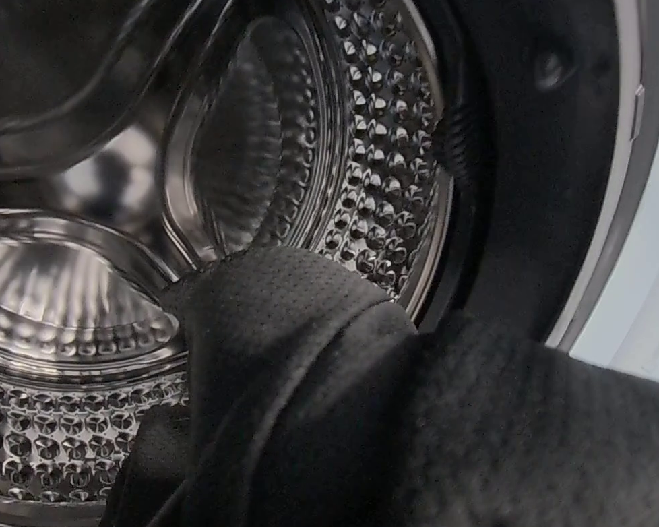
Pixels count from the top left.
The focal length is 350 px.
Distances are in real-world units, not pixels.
Can you estimate how far the point at 102,73 is from the point at 201,224? 0.169 m.
In this picture, how far from the camera is the point at 81,304? 0.295 m.
Of the two, the point at 262,213 and the point at 102,73, which is closest to the camera? The point at 102,73.
